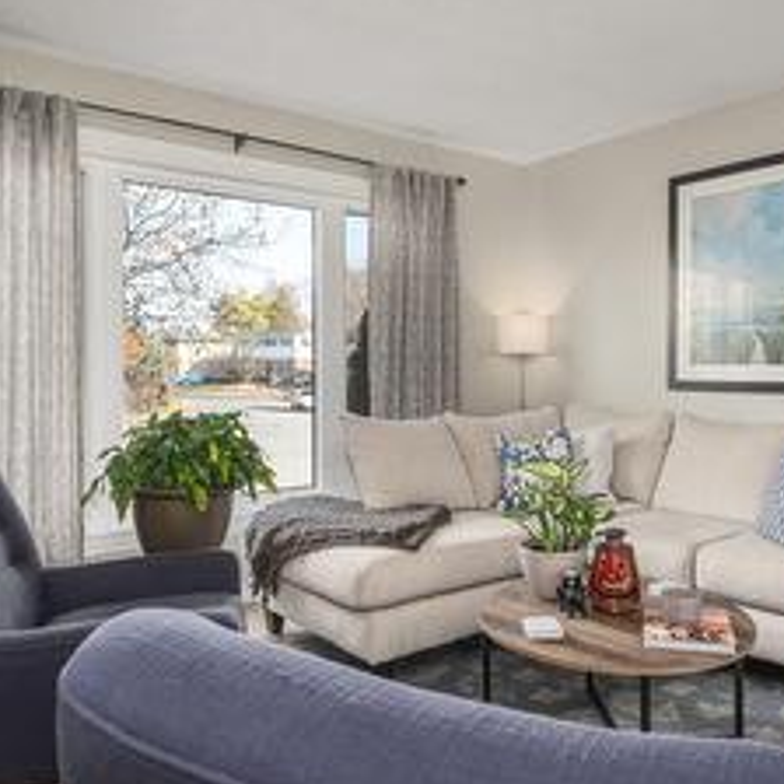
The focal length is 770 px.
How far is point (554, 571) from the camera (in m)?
2.421
